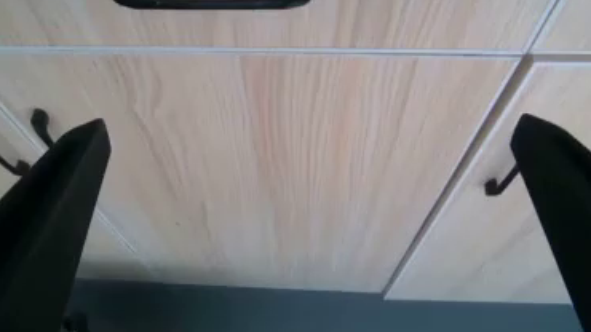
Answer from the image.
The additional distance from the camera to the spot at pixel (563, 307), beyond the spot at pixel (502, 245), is 31 cm.
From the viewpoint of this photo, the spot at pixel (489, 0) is 35 cm away.
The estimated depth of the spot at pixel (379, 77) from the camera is 42 cm.
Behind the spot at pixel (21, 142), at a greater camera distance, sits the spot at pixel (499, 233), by 20 cm.
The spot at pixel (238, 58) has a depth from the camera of 40 cm.
